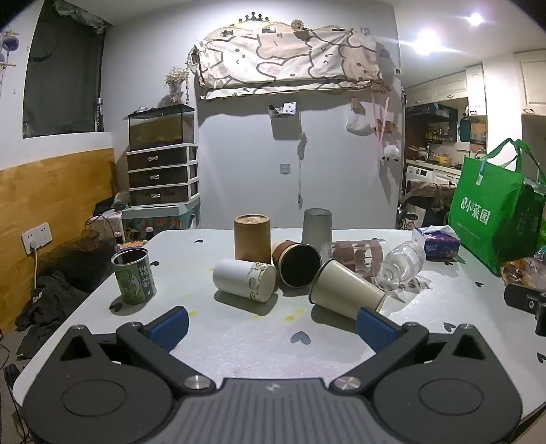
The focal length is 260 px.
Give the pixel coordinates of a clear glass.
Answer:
[403,265]

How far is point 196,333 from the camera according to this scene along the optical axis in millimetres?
343

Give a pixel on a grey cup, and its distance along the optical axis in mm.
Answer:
(316,226), 523 mm

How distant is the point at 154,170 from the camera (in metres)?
1.047

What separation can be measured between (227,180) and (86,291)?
86.4cm

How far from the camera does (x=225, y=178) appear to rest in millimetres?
1271

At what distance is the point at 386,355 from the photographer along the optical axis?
0.072 meters

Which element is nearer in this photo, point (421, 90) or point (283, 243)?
point (283, 243)

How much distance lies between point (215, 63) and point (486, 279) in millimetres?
1389

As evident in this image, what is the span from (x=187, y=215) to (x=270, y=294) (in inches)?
33.14

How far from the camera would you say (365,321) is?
126 mm

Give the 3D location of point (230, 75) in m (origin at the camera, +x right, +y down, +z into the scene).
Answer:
(-0.206, -0.848, 1.025)

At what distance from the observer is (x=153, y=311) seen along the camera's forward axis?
0.386 metres

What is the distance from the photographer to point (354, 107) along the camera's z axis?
3.615 feet

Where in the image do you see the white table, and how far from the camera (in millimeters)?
(238, 341), 332 millimeters

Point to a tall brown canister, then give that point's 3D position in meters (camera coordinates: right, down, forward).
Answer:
(252, 237), at (-0.035, -0.020, 0.444)

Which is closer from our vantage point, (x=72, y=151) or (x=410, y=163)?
(x=72, y=151)

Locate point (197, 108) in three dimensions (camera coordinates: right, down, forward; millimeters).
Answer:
(-385, -727, 1127)

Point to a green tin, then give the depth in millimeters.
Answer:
(134, 276), 385 millimeters

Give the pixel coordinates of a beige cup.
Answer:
(346,290)

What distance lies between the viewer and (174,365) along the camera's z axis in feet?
0.225

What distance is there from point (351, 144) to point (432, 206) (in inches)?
23.84

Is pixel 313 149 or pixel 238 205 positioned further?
pixel 238 205
